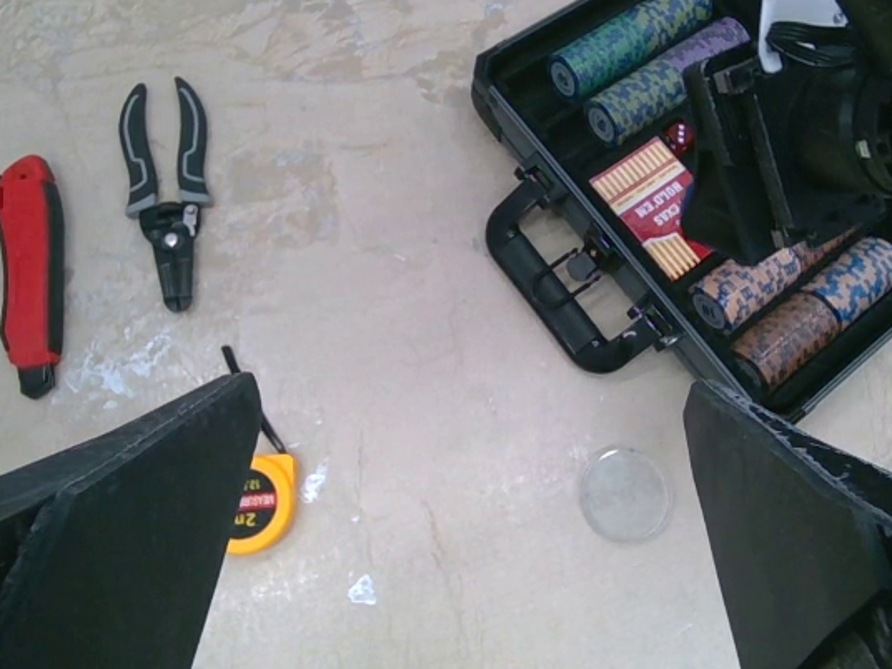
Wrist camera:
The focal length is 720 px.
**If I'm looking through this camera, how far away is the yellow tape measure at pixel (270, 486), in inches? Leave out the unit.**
16.7

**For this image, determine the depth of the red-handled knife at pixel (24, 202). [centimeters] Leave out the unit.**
46.7

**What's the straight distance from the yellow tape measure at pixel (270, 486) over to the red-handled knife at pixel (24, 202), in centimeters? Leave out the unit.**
25.1

